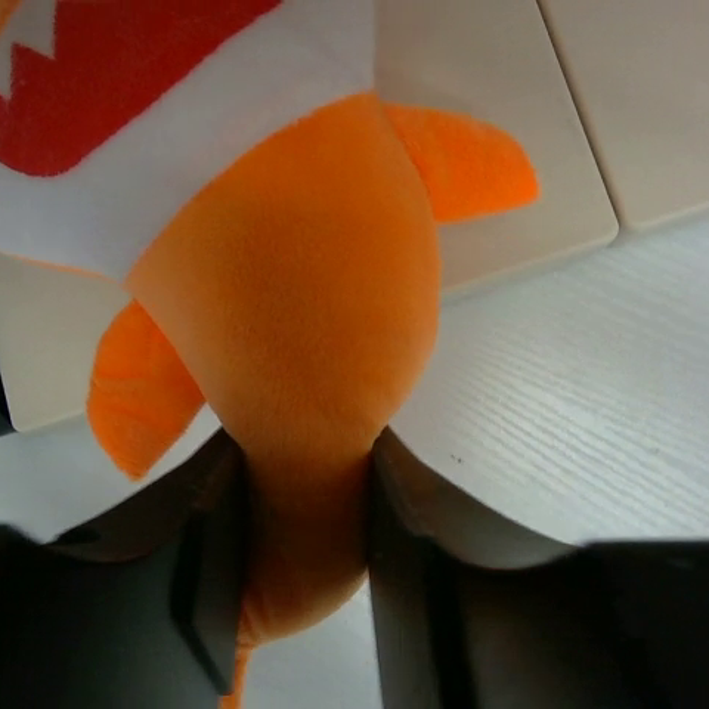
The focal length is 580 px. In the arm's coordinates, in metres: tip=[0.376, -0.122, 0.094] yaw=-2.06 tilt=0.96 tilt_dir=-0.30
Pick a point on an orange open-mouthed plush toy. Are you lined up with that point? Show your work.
Orange open-mouthed plush toy: at (203, 154)
Where the gripper would land if lowered vertically: (305, 429)
Error right in the image: about -0.009 m
Error up in the image: about 0.057 m
Image right, in the arm's axes = (cos(yaw), sin(yaw)) = (cos(-2.06), sin(-2.06)) = (-0.470, -0.883)
Image up, in the arm's axes = (-sin(yaw), cos(yaw)) = (0.883, -0.470)
Move = error right * image right + error up * image up = -0.009 * (-0.470, -0.883) + 0.057 * (0.883, -0.470) = (0.055, -0.019) m
Target = tip + move = (0.376, -0.122) + (0.055, -0.019) = (0.431, -0.141) m
Length of the move = sqrt(0.055^2 + (-0.019)^2) = 0.058 m
Lined up (within 0.02 m)? 0.058 >= 0.02, so no
